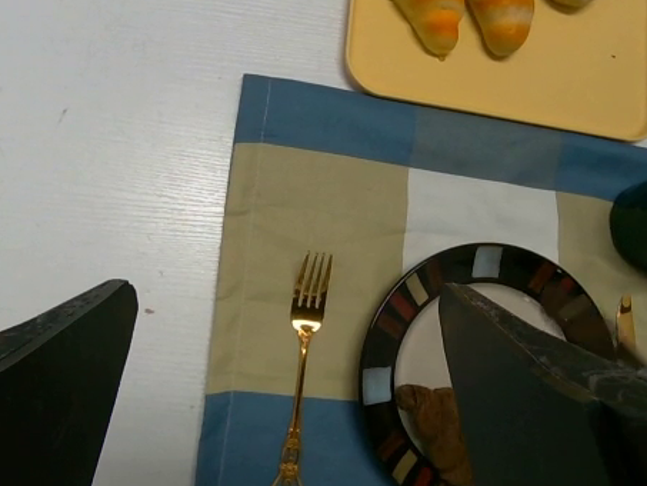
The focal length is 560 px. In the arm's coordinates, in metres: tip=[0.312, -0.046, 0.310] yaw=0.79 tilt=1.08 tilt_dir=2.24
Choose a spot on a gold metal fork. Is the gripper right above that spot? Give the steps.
Gold metal fork: pixel (310, 292)
Where the gripper would land: (217, 322)
Gap right in the image ≈ 0.072 m
Gap up in the image ≈ 0.024 m
Image right, in the arm's axes = (cos(yaw), sin(yaw)) = (cos(0.79), sin(0.79)) = (0.704, 0.710)
Image up, in the arm's axes = (-sin(yaw), cos(yaw)) = (-0.710, 0.704)
Move = gap right * image right + gap up * image up = 0.072 * (0.704, 0.710) + 0.024 * (-0.710, 0.704) = (0.034, 0.068) m
New position = tip + move = (0.312, -0.046) + (0.034, 0.068) = (0.346, 0.022) m
Length of the move = sqrt(0.034^2 + 0.068^2) = 0.076 m
Lined up (within 0.02 m)? 0.076 >= 0.02, so no
